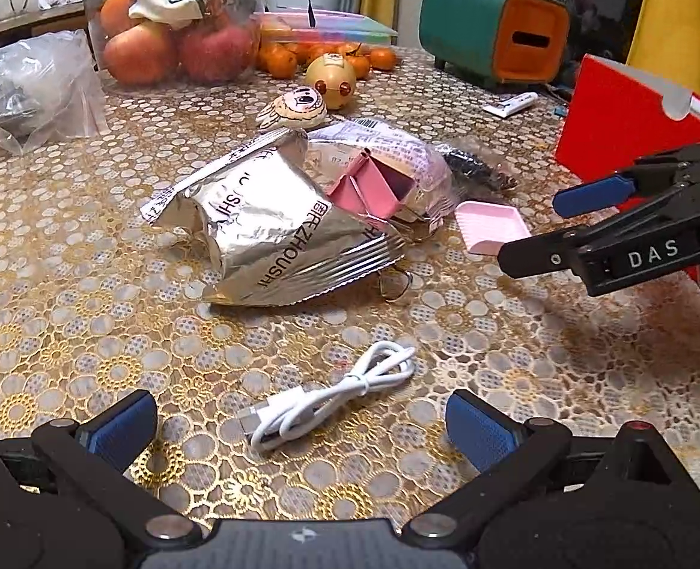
Tell me if the silver bag at (283, 229) is nearer to the camera than 100 mm. (Y/N)
Answer: N
Depth to pixel (38, 312), please.
Answer: The distance from the camera to pixel (38, 312) comes out to 177 mm.
For this image, determine the depth of pixel (470, 189).
Answer: From where the picture was taken, pixel (470, 189) is about 288 mm away.
How far from the camera would you say pixel (453, 292) is?
Answer: The distance from the camera to pixel (453, 292) is 225 mm.
